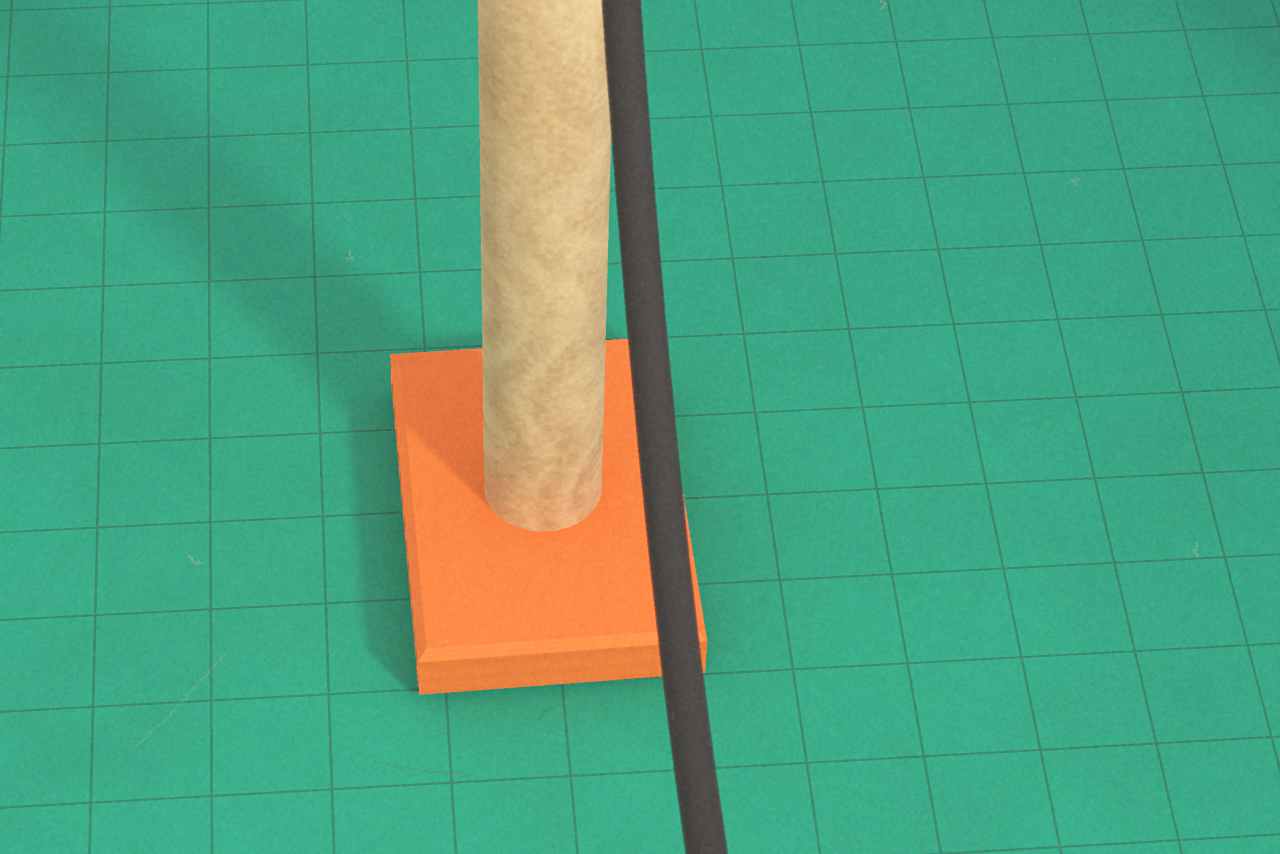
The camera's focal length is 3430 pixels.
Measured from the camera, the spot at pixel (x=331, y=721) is 72.2 cm away.
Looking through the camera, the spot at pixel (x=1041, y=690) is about 73.2 cm away.
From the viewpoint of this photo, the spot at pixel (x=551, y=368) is 70.0 cm away.
